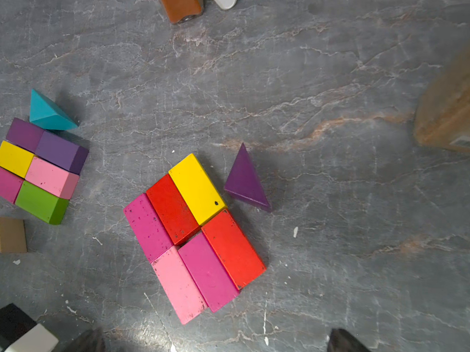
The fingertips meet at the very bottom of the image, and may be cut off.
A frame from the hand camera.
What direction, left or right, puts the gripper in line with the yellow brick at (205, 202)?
Left

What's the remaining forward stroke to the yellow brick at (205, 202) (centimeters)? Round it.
14cm

